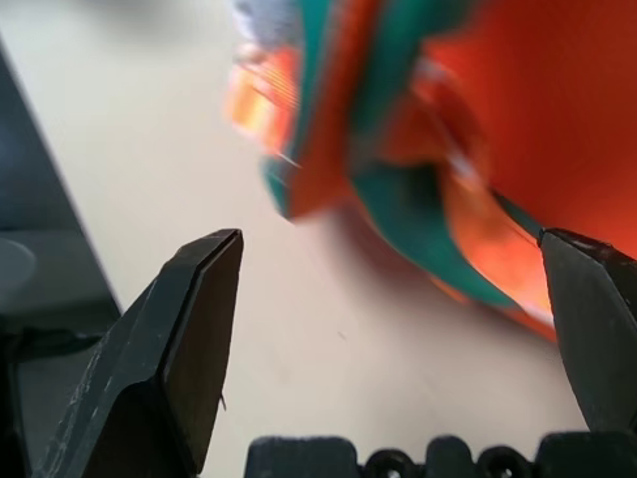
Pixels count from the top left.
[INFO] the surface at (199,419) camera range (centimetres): 10.1
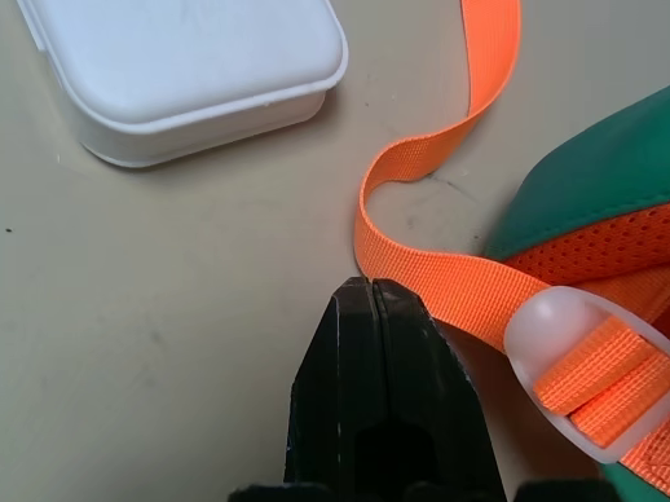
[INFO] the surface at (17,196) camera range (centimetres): 13.8
